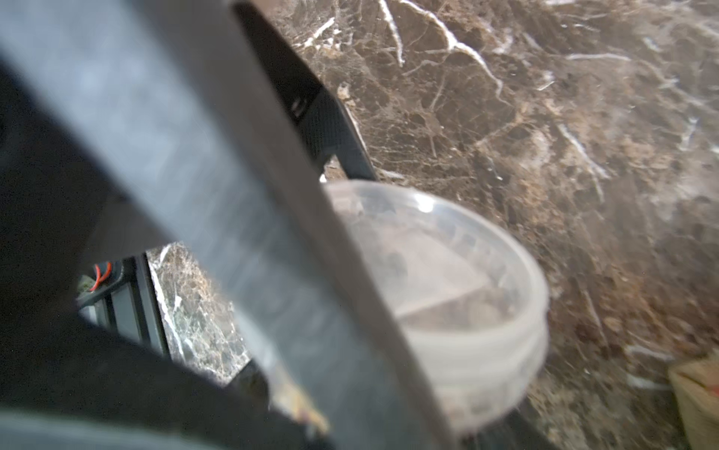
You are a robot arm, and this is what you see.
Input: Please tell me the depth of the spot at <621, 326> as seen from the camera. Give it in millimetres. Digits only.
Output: 157
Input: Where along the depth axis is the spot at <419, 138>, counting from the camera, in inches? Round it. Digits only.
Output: 8
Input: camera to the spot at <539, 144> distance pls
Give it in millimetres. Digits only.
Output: 188
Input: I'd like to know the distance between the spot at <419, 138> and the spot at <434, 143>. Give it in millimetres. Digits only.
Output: 12
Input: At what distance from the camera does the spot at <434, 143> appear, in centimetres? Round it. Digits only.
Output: 20
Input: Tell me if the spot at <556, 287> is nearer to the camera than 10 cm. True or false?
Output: false
